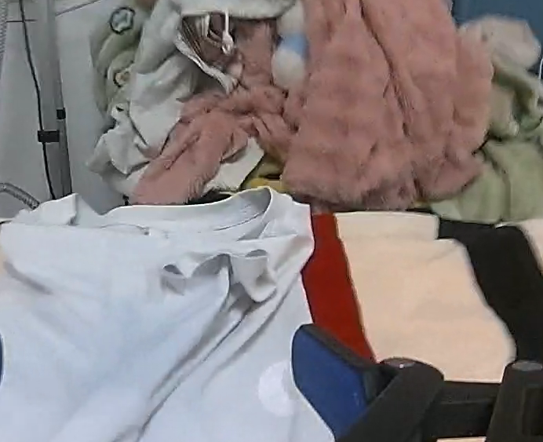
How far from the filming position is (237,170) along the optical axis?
1.107m

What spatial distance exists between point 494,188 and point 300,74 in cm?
45.8

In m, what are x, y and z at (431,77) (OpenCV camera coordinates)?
(0.309, -0.263, 1.050)

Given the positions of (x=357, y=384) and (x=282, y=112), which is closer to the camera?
(x=357, y=384)

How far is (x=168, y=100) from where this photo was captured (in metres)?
1.127

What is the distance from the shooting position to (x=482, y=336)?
1.464 feet

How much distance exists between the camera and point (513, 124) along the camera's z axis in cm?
120.0

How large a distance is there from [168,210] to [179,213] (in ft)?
0.035

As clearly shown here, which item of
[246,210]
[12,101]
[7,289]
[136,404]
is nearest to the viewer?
[136,404]

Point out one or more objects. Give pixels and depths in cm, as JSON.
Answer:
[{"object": "garment steamer stand", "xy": [36, 39], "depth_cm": 117.9}, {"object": "striped blanket", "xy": [452, 305], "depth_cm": 47.8}, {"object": "white T-shirt", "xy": [138, 328], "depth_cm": 38.3}]

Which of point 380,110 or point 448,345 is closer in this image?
point 448,345

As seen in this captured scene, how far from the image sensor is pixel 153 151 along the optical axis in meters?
1.124

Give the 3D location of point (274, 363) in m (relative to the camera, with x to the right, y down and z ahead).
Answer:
(0.004, 0.098, 0.396)

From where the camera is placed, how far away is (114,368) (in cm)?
34.5

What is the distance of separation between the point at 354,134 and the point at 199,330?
66.6 centimetres

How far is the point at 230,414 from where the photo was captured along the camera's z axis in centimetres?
35.7

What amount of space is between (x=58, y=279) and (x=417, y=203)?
0.835m

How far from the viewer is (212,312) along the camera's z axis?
15.47 inches
